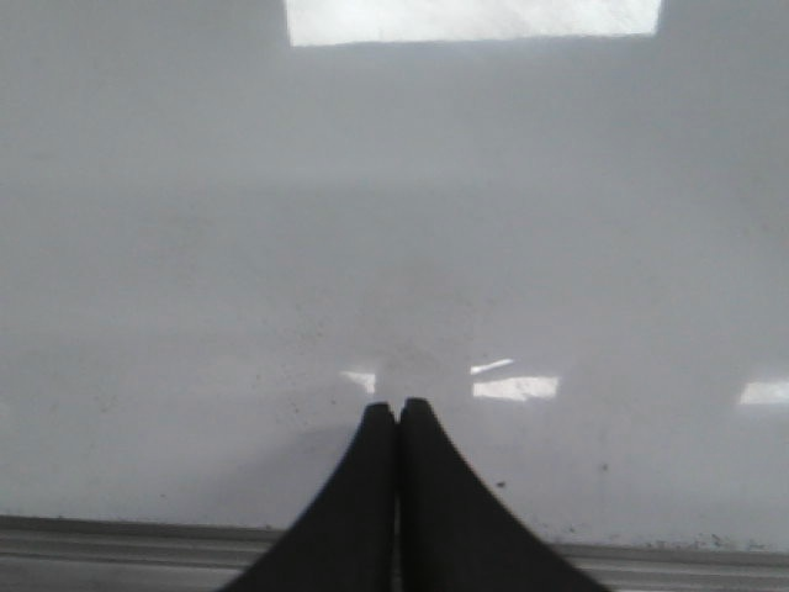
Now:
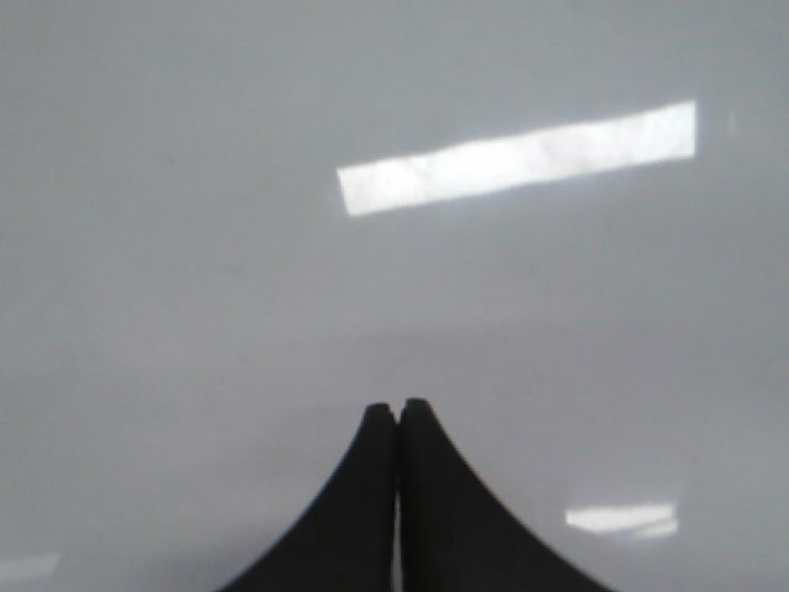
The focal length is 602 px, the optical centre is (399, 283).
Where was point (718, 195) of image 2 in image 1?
out of view
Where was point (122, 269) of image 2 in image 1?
out of view
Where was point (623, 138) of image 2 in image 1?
out of view
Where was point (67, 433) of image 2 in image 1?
out of view
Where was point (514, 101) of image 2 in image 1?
out of view
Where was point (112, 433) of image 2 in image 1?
out of view
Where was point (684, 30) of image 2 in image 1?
out of view
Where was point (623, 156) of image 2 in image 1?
out of view
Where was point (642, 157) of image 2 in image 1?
out of view
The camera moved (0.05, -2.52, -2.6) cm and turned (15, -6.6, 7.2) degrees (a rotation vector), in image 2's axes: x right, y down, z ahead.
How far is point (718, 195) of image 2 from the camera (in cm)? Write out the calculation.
Match in image 1: out of view, so can't triangulate
Depth ≈ 19.2 cm
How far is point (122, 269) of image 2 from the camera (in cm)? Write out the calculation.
Match in image 1: out of view, so can't triangulate
Depth ≈ 20.6 cm
